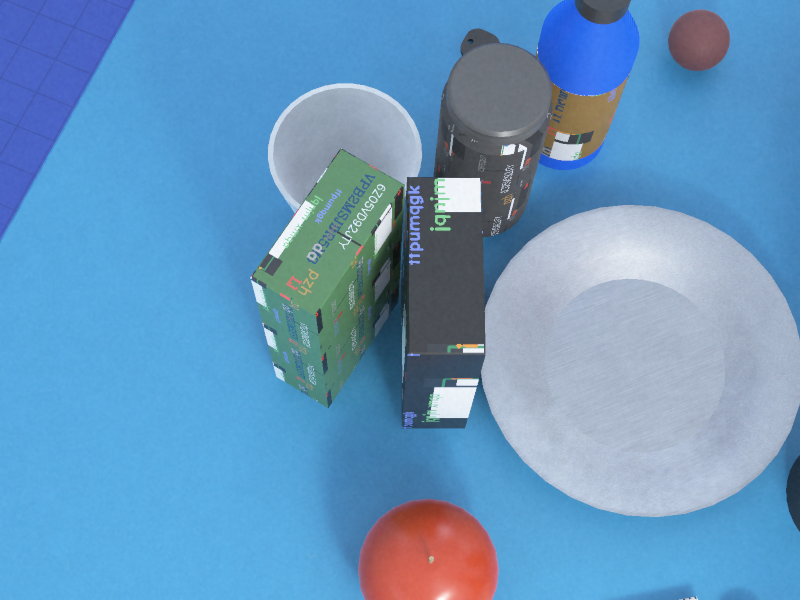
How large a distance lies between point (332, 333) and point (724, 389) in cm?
26.4

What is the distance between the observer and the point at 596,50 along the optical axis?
731 mm

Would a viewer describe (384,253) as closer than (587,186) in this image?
Yes

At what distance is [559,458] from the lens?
2.572 ft

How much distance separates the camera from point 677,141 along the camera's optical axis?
2.852ft

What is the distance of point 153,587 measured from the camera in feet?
2.528

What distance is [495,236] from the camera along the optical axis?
84.5 cm

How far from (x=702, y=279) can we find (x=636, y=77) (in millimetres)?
150

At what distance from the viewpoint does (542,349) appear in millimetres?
817

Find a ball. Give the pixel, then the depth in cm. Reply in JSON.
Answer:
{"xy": [699, 40], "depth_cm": 85.2}

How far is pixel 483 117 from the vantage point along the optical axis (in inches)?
27.90

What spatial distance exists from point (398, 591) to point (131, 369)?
0.225 meters

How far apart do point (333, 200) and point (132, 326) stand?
8.80 inches

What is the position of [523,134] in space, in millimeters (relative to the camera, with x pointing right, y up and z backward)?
(66, 89, -711)

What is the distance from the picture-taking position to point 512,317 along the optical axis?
0.812 m

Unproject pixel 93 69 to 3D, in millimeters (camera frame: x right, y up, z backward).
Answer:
(-428, 322, -1850)

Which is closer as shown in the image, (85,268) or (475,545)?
(475,545)

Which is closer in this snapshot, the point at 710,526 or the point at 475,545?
the point at 475,545
